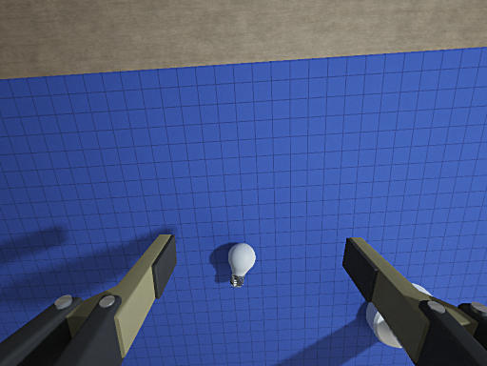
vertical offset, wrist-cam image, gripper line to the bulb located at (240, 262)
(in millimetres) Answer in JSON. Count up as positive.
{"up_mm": -79}

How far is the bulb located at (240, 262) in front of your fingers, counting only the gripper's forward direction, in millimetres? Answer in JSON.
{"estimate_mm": 96}

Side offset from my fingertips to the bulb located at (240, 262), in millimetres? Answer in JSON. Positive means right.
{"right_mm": -14}

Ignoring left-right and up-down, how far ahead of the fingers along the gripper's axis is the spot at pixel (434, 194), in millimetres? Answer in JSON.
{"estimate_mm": 131}

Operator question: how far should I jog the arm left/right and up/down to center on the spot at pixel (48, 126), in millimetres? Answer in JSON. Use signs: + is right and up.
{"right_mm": -220, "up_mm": 66}

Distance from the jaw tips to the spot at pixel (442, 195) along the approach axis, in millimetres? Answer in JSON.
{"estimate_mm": 132}

